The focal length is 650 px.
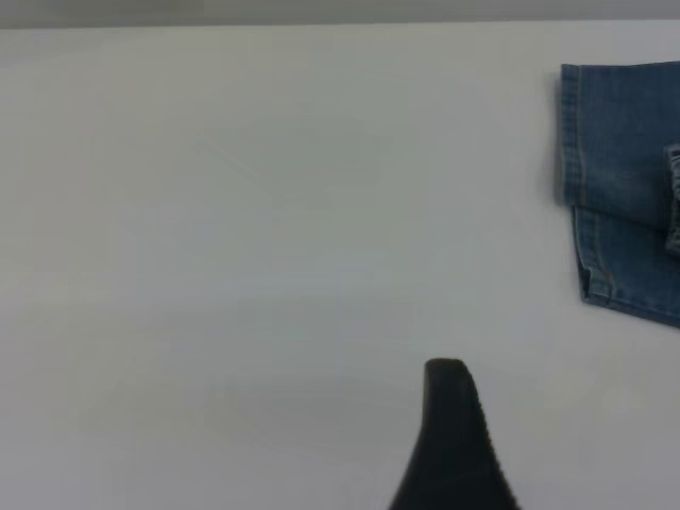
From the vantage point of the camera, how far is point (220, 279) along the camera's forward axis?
505mm

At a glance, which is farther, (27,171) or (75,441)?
(27,171)

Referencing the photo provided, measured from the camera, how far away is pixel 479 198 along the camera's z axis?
56.2cm

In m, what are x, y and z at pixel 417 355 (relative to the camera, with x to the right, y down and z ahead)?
(0.051, 0.067, 0.470)

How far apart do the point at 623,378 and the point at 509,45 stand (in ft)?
1.269

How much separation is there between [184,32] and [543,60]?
0.376m

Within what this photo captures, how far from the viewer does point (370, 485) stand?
0.413 m

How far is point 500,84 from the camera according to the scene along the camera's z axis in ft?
2.139

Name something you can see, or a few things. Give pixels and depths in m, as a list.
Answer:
- leg hems (622, 181): 0.545 m

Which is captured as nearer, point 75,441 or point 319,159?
point 75,441

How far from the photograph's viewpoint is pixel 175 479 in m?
0.412

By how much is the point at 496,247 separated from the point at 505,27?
0.305 m

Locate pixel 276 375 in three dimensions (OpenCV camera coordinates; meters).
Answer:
(-0.049, 0.079, 0.457)

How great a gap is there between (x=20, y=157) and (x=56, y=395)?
0.791 ft

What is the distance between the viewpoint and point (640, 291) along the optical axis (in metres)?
0.500

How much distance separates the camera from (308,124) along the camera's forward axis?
2.010ft

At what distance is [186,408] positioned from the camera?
17.36 inches
